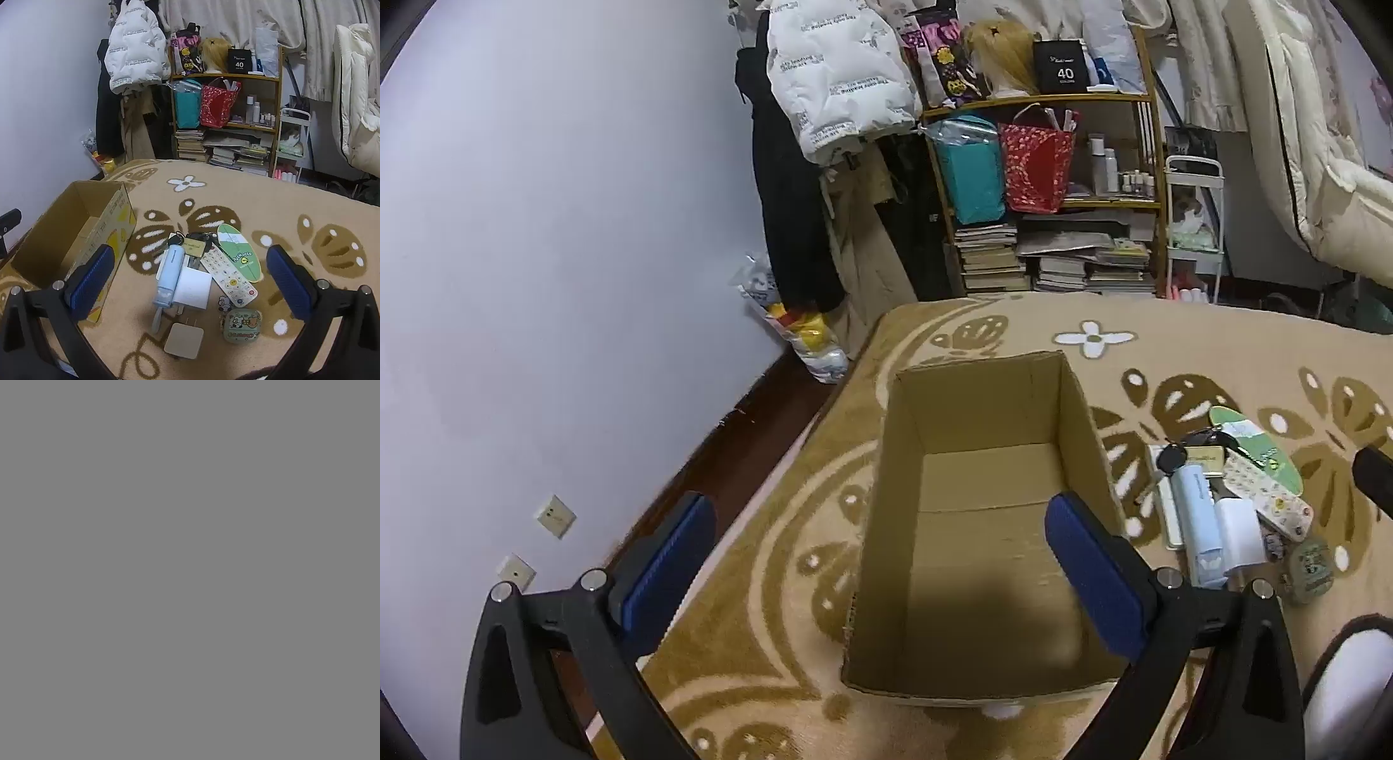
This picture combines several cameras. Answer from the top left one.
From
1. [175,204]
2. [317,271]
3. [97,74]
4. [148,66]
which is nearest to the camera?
[317,271]

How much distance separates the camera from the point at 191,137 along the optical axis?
1.174 m

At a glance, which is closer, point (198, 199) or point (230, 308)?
point (230, 308)

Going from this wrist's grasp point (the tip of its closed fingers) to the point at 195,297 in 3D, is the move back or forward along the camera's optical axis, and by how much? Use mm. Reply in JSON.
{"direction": "forward", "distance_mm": 105}

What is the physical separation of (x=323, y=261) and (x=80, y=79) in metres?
1.548

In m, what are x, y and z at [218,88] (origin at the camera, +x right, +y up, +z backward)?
(0.157, 0.571, -0.891)

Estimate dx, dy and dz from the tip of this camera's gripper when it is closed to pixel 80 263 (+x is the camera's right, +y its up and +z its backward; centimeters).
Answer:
(-14.5, -5.5, -6.1)

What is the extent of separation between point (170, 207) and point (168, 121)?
39.11 inches

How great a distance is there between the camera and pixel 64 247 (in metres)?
0.309

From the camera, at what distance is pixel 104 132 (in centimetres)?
104.6

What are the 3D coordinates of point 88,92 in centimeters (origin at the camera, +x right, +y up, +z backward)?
(-74.2, 72.1, -102.9)

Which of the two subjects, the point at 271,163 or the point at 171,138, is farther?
the point at 171,138

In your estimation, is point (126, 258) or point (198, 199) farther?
point (198, 199)

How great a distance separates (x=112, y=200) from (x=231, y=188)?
31.8 cm

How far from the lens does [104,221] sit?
0.858 feet

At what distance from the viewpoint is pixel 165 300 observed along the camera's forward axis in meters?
0.229

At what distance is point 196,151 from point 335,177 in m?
1.207

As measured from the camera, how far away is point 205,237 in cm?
33.2

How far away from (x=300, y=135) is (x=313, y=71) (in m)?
0.472

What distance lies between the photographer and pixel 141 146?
1212mm

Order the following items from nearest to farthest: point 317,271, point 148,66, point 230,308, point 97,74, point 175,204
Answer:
1. point 230,308
2. point 317,271
3. point 175,204
4. point 148,66
5. point 97,74

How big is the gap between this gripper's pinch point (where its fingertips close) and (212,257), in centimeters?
19.3

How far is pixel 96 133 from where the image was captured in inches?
41.67

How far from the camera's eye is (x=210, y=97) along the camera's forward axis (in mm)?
936

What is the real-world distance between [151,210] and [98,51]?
1.105 metres

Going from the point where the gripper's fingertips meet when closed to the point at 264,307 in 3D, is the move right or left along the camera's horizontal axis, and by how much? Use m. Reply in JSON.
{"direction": "right", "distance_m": 0.117}

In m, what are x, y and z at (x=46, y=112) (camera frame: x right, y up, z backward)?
(-0.916, 0.500, -0.798)
